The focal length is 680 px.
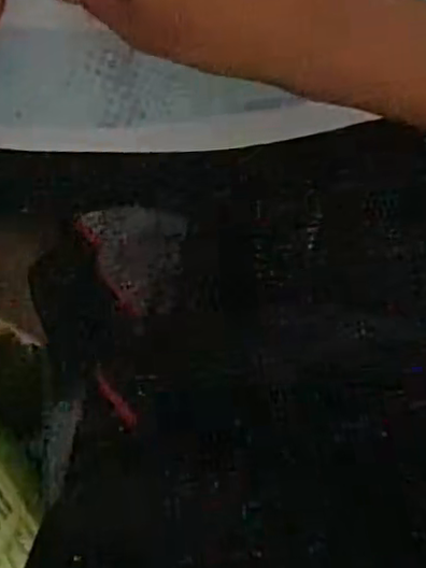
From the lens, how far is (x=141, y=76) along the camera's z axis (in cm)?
33.4

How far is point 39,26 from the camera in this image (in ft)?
1.04

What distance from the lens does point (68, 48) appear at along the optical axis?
325 mm

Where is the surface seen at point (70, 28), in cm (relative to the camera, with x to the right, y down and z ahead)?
(-7.2, -13.0, 32.2)

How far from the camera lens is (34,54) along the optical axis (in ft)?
1.06

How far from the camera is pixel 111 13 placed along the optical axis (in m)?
0.29

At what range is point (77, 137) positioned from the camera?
33.8cm

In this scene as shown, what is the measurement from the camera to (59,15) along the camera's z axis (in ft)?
1.05

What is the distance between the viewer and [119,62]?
0.33m

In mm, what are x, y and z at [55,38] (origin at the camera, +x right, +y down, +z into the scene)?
(-80, -125, 322)

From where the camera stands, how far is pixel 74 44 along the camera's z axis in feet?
1.07
